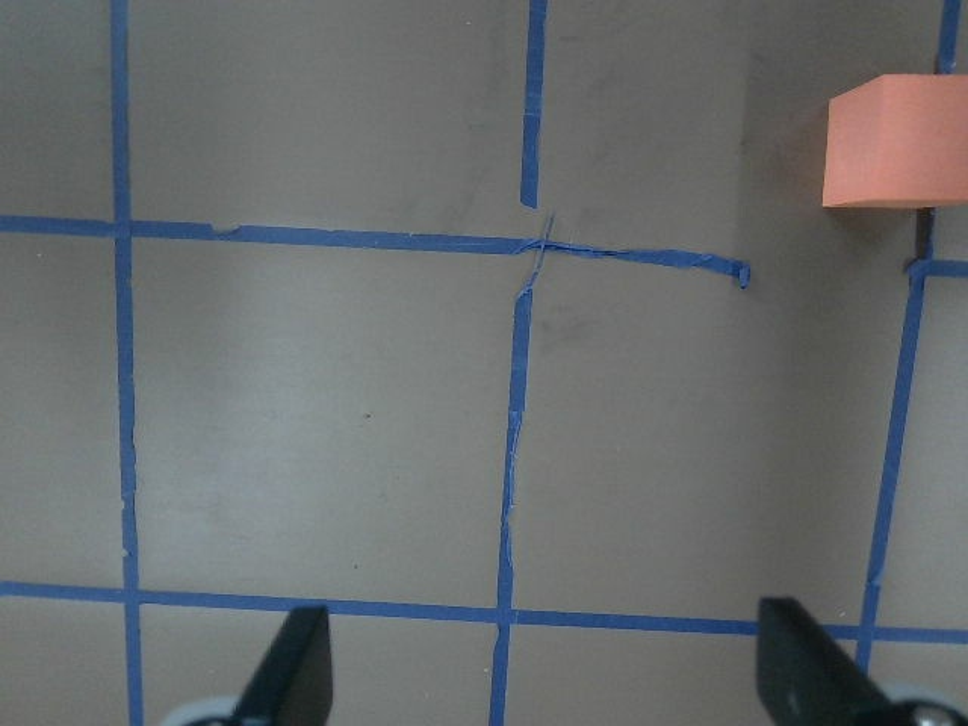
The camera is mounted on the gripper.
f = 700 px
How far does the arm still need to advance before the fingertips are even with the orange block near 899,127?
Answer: roughly 8.3 in
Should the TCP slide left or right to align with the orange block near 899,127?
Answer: right
